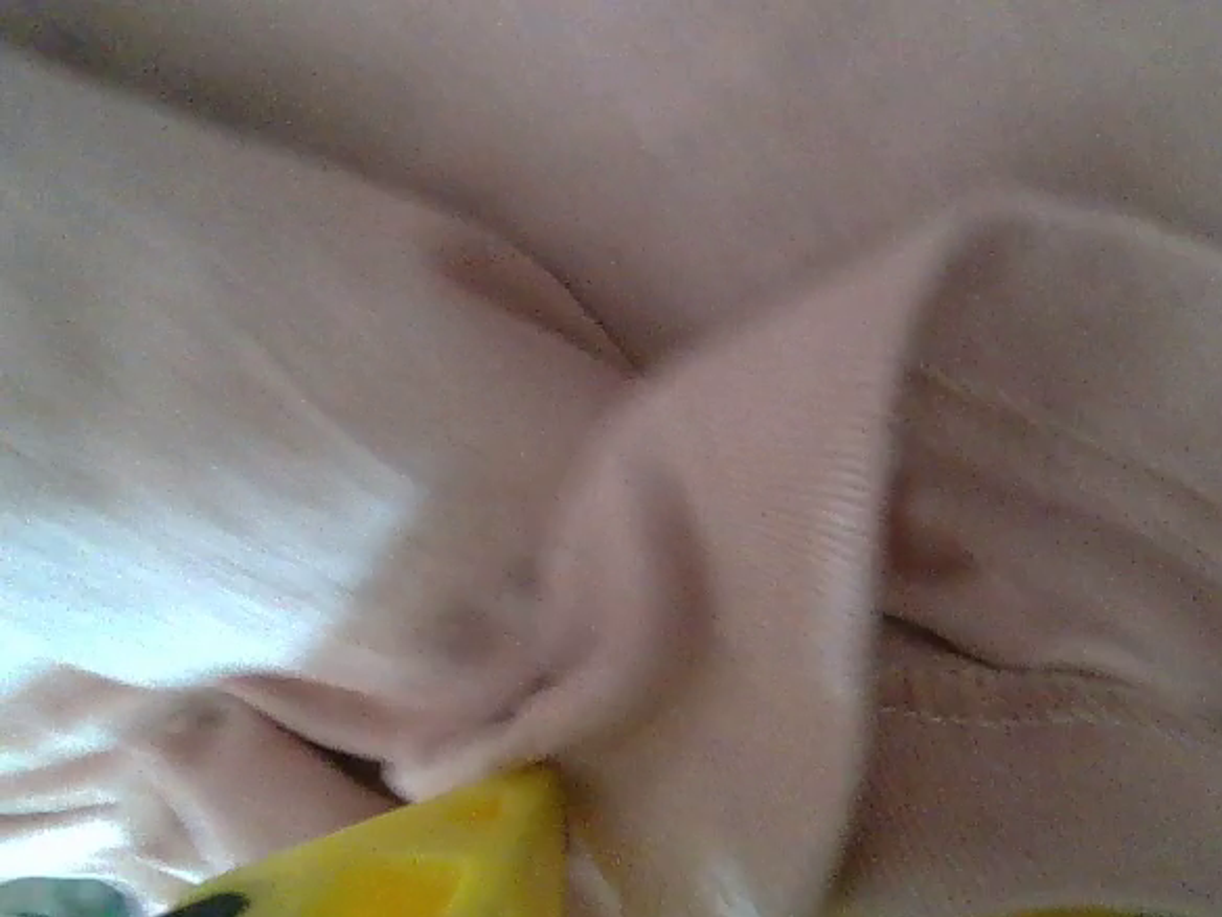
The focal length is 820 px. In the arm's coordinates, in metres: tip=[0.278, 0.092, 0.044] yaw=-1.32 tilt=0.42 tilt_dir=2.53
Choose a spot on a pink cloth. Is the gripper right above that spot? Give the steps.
Pink cloth: pixel (923, 618)
Spot straight below the gripper: (681, 803)
Gap right in the image ~ 0.021 m
Gap up in the image ~ 0.027 m
Image right, in the arm's axes = (cos(yaw), sin(yaw)) = (cos(-1.32), sin(-1.32)) = (0.248, -0.969)
Image up, in the arm's axes = (-sin(yaw), cos(yaw)) = (0.969, 0.248)
Move = gap right * image right + gap up * image up = 0.021 * (0.248, -0.969) + 0.027 * (0.969, 0.248) = (0.031, -0.014) m
Goal = tip + move = (0.278, 0.092) + (0.031, -0.014) = (0.309, 0.078) m
Length of the move = sqrt(0.031**2 + (-0.014)**2) = 0.034 m
Lined up (within 0.02 m)? 0.034 >= 0.02, so no
